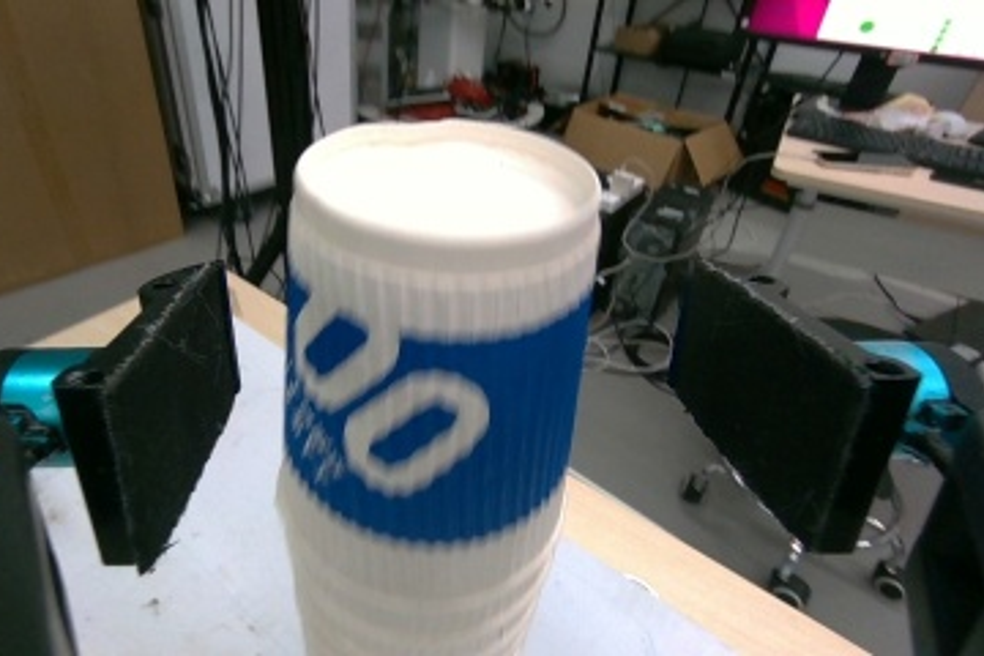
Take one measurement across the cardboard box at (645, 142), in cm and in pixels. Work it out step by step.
Actual span ≈ 69.5 cm
Edges: (570, 124), (737, 165)
Span in pixels = √((737 - 570)² + (165 - 124)²) = 172 px
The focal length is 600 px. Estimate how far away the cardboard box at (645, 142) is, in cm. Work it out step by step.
Depth = focal length · actual span / span in pixels = 600 · 69.5 / 172 = 242.4 cm
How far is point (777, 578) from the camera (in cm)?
111.3
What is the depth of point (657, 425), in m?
1.482
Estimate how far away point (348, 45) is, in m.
2.264
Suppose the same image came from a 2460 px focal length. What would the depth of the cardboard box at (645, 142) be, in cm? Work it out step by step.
Depth = focal length · actual span / span in pixels = 2460 · 69.5 / 172 = 994.0 cm
